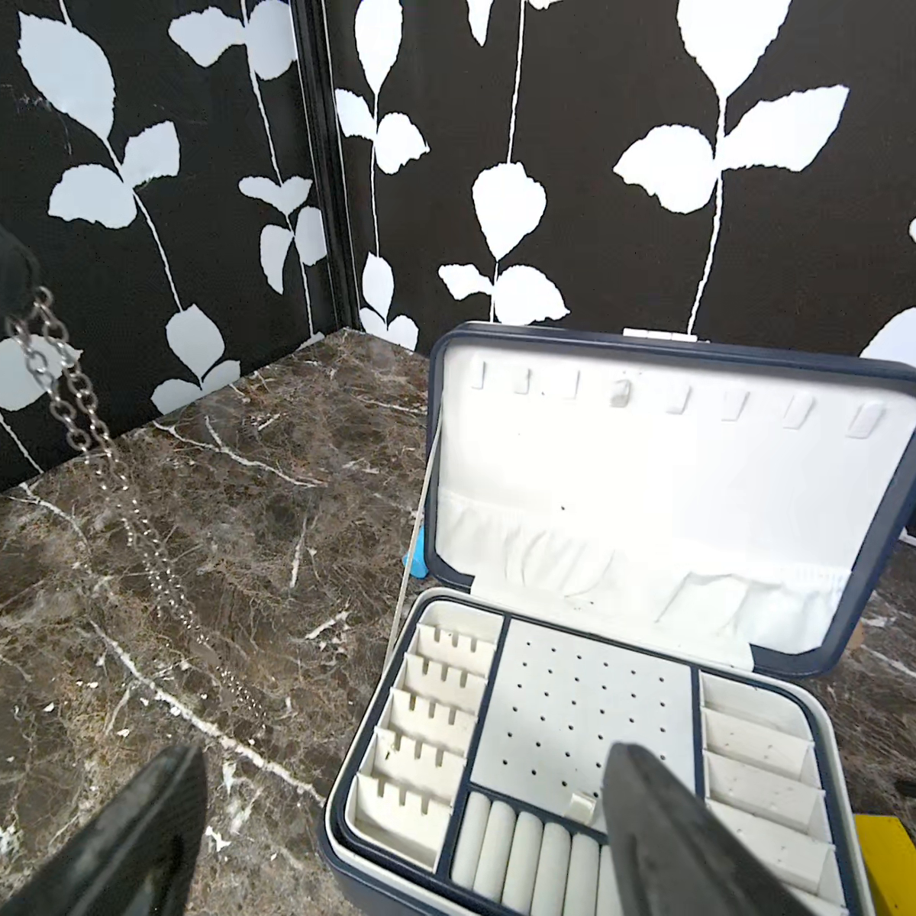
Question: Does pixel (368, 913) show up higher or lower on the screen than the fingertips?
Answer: lower

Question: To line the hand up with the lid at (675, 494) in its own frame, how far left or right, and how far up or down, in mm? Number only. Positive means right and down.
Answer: (148, 45)

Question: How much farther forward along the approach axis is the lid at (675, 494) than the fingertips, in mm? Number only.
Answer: 179

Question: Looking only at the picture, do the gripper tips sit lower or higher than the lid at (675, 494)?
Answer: lower

